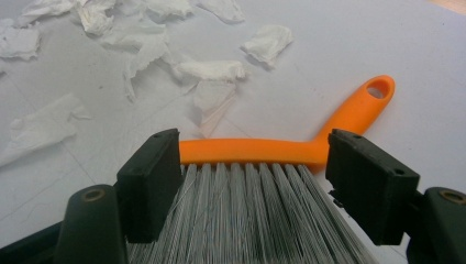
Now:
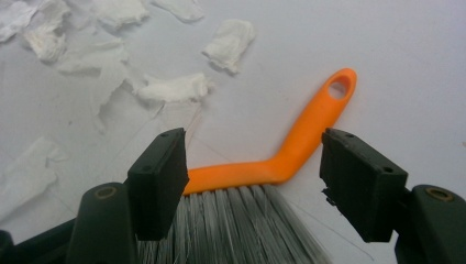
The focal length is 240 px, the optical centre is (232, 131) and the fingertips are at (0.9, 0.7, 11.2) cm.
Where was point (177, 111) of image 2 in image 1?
[212, 88]
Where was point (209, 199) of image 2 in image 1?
[237, 172]
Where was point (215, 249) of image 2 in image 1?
[240, 224]
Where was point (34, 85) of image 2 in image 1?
[74, 51]
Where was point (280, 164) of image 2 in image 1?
[318, 149]
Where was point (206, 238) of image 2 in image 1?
[230, 209]
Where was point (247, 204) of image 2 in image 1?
[281, 185]
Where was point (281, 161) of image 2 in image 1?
[318, 146]
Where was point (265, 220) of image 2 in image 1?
[301, 206]
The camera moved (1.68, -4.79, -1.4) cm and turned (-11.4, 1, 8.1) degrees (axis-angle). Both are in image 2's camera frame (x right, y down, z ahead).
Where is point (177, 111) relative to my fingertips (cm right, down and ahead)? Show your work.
In image 1: (212, 88)
Lens distortion: small
Without the rotation = (212, 88) rotated by (11.4, -1, -8.1) degrees = (197, 40)
Shift in y = 40 - 111 = -71 px
Pixels from centre = 40 - 131 = -91 px
Depth = (focal length * move down - pixels from centre * move ahead) / shift = (240 * (-4.79) - (-91) * (-1.4)) / (-71) = (-1149.6 - 127.4) / (-71) = -1277 / (-71) = 18.0 cm
Right of the camera = (x - centre x) * depth / focal length = (177 - 232) * 18.0 / 240 = -4.1 cm
Down from the camera = (y - centre y) * depth / focal length = (111 - 131) * 18.0 / 240 = -1.5 cm
From the fingertips = (right, down, depth) - fingertips = (-4.1, -1.5, 18.0) - (0.9, 0.7, 11.2) = (-5.0, -2.2, 6.8) cm
Is that point where the fingertips would close? no
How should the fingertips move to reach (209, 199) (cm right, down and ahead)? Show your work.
In image 1: (237, 172)
Lens distortion: small
Without the rotation = (237, 172) rotated by (11.4, -1, -8.1) degrees = (235, 123)
Shift in y = 123 - 199 = -76 px
Pixels from centre = 123 - 131 = -8 px
Depth = (focal length * move down - pixels from centre * move ahead) / shift = (240 * (-4.79) - (-8) * (-1.4)) / (-76) = (-1149.6 - 11.2) / (-76) = -1160.8 / (-76) = 15.3 cm
Right of the camera = (x - centre x) * depth / focal length = (209 - 232) * 15.3 / 240 = -1.5 cm
Down from the camera = (y - centre y) * depth / focal length = (199 - 131) * 15.3 / 240 = 4.3 cm
From the fingertips = (right, down, depth) - fingertips = (-1.5, 4.3, 15.3) - (0.9, 0.7, 11.2) = (-2.4, 3.6, 4.1) cm
Is that point where the fingertips would close? no
